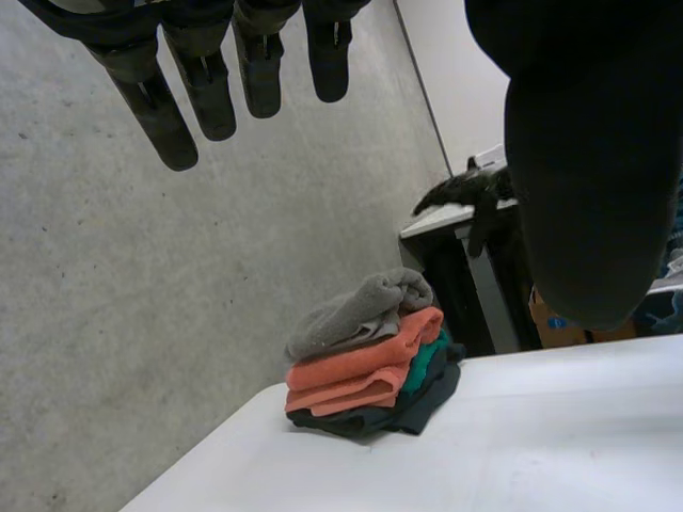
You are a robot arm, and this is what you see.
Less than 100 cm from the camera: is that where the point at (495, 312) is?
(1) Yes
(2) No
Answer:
(2)
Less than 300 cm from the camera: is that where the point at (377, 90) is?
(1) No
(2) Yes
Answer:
(2)
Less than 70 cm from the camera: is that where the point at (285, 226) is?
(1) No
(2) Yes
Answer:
(1)
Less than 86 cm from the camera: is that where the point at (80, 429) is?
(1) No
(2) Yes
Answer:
(2)
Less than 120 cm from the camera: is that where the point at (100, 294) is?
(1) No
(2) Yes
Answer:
(2)
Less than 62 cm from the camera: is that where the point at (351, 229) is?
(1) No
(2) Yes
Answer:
(1)
